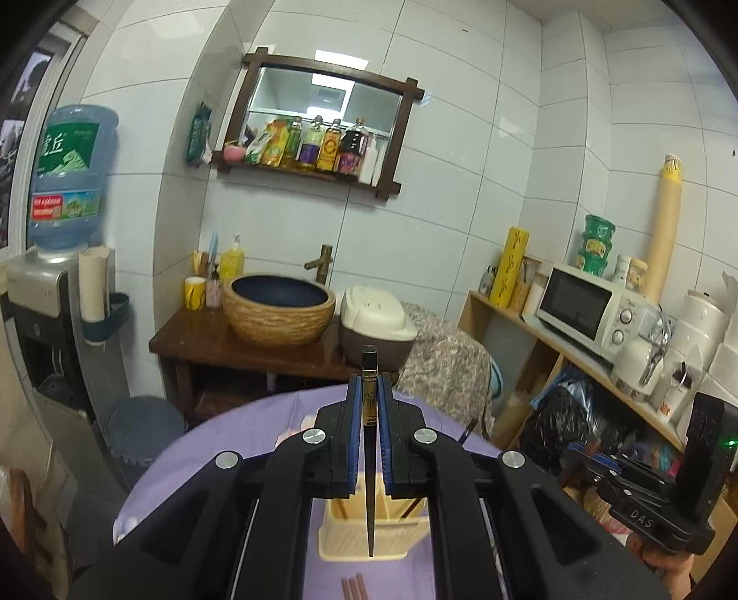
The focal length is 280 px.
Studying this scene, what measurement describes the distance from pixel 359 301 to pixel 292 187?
0.574 metres

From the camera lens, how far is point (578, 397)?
0.701 meters

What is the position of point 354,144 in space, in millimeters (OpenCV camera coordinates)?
(-55, -612, 920)

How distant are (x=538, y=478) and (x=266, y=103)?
51.05 inches

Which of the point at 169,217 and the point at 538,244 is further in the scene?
the point at 538,244

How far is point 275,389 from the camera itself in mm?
1046

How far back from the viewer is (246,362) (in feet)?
2.429

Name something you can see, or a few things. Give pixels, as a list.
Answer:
- cream utensil holder [364,538]

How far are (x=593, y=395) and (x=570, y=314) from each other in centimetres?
32.7

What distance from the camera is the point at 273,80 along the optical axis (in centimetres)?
83.2

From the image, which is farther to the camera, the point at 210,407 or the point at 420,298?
the point at 420,298

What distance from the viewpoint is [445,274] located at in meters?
1.323

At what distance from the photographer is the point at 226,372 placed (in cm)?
103.3

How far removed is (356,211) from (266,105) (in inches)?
24.17

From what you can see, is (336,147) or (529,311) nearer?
(336,147)

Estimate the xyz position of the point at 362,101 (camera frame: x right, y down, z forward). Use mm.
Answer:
(-30, -873, 956)

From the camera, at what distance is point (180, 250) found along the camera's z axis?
0.830 m

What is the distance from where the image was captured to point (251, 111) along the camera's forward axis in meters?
0.871
